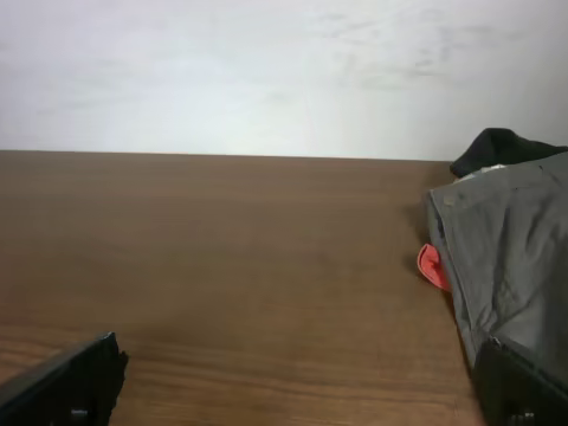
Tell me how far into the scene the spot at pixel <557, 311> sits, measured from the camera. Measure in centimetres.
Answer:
26.3 cm
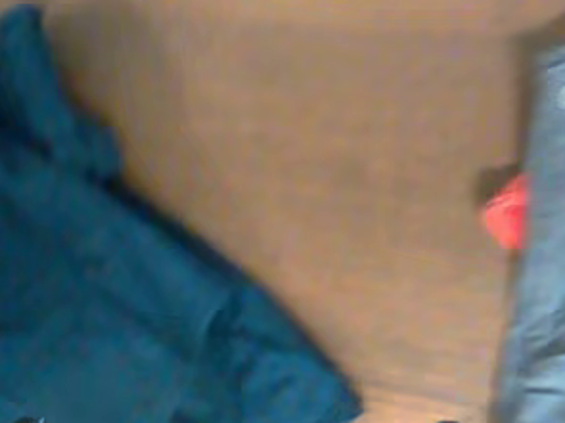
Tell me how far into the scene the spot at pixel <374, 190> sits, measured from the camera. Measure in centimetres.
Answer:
45.6 cm
